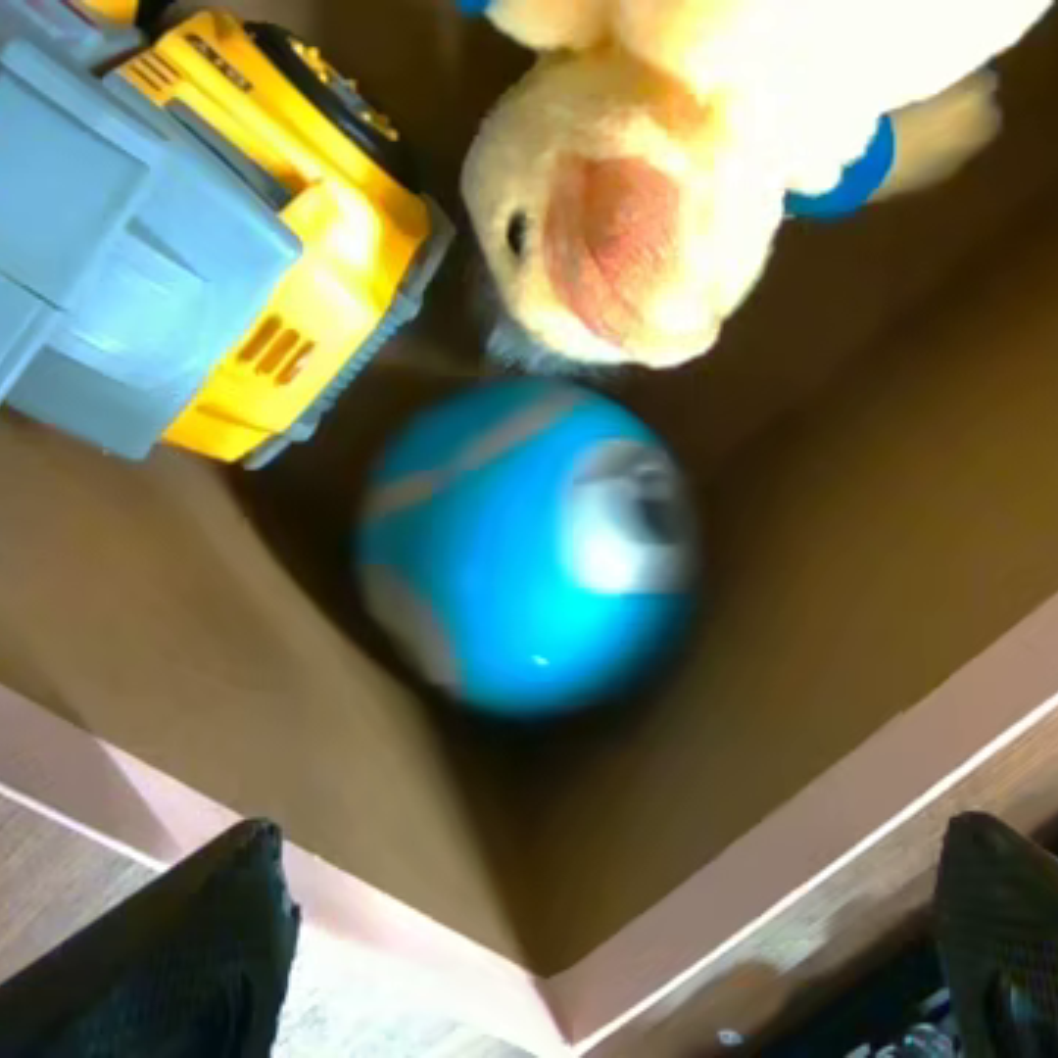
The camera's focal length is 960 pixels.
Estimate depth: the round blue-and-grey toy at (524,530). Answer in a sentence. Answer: Measured from the camera, the round blue-and-grey toy at (524,530) is 157mm away.
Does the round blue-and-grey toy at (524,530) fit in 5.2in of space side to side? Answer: Yes.
